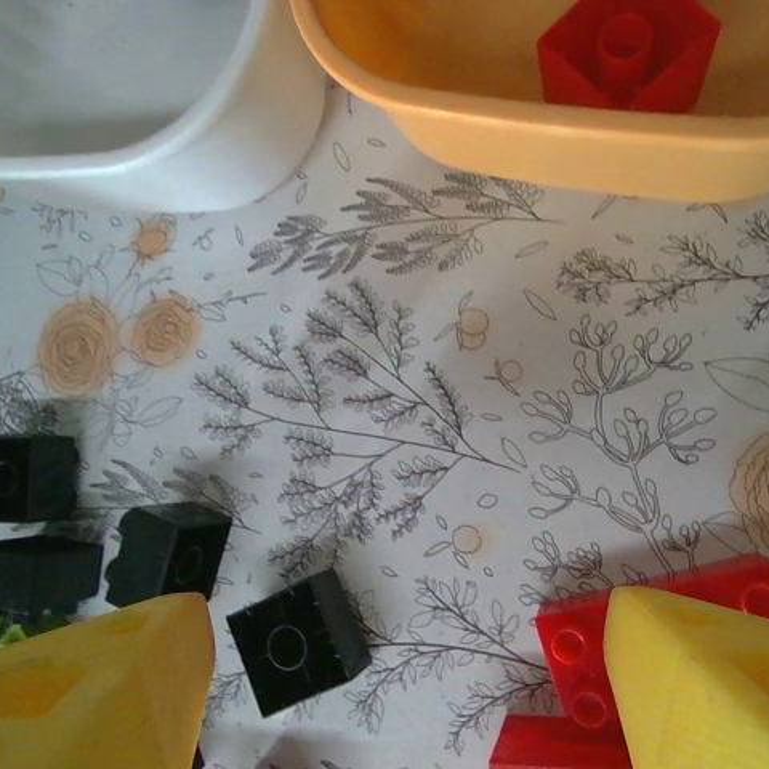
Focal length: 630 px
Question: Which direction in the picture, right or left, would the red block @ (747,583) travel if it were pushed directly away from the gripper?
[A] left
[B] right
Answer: B

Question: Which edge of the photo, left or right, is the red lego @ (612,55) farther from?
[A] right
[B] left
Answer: B

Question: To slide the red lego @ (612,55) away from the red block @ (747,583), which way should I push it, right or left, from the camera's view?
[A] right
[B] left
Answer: B

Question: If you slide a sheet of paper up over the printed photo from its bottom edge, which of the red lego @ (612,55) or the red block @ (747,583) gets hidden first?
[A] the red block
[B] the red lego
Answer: A

